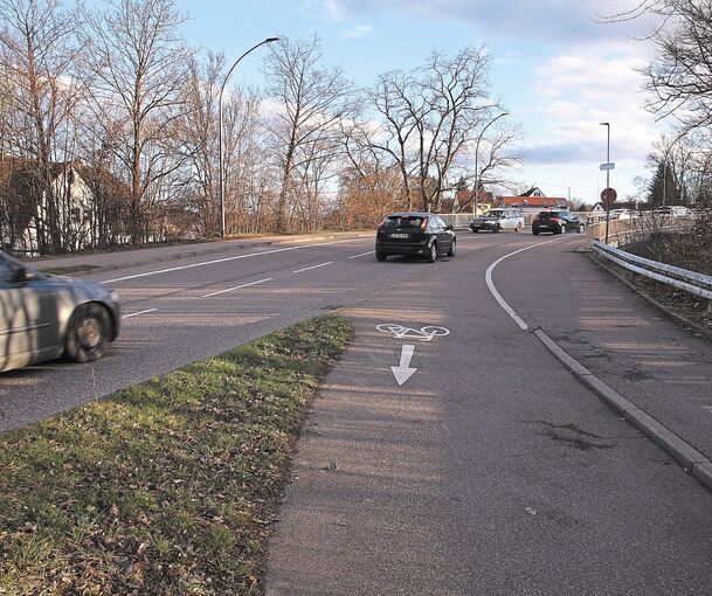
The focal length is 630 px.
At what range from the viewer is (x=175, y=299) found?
40.8 feet

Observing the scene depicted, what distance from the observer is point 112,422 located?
15.9ft

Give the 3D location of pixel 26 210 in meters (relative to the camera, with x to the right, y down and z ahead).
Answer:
(-11.36, -3.00, 21.72)

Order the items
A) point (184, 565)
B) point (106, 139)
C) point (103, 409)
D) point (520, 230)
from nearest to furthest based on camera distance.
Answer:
point (184, 565) < point (103, 409) < point (106, 139) < point (520, 230)

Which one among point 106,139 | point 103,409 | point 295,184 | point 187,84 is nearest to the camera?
point 103,409

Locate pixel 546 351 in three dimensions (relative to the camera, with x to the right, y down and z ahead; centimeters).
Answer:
(259, 72, 855)

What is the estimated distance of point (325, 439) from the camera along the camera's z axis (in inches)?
197

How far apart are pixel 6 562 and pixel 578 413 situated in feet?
15.5

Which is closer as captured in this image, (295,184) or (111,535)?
(111,535)

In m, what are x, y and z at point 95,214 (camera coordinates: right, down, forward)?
(-9.96, -3.19, 24.09)

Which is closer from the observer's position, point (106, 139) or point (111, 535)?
point (111, 535)

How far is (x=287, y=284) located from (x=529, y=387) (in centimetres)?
923

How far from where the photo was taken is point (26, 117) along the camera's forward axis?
72.1 ft

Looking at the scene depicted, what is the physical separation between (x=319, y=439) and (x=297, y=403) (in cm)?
85

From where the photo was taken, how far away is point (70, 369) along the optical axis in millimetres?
6980

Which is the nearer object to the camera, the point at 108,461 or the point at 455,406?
the point at 108,461

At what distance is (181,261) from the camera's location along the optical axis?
68.8 feet

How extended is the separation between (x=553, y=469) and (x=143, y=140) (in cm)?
2771

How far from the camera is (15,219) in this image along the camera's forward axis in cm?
2134

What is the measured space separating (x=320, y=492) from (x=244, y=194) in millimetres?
38878

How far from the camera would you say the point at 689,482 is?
436 centimetres

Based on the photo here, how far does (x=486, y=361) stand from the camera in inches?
312

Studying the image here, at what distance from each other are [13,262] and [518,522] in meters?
5.71
